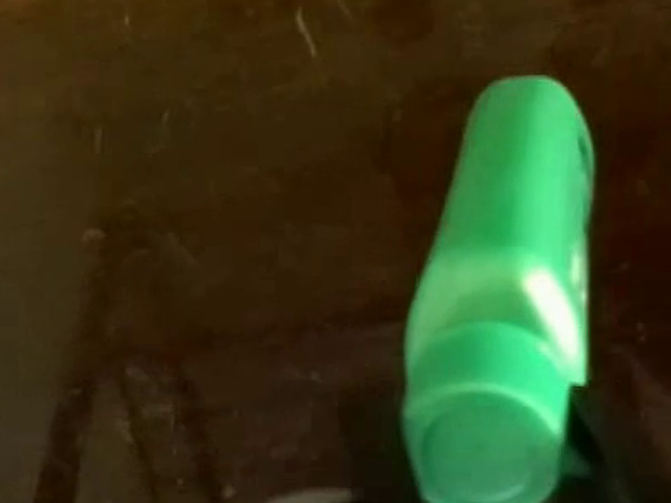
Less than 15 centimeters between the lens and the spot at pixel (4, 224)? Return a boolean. false
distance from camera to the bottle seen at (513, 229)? 18.9 centimeters
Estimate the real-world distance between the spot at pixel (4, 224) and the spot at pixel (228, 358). 7.8 centimeters
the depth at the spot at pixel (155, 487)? 38.7 centimeters
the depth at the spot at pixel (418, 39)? 34.0 centimeters
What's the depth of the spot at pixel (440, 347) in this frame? 16.9 centimeters
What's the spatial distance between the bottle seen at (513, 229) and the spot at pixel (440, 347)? 2.9 centimeters
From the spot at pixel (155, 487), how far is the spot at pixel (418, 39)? 16.3 centimeters
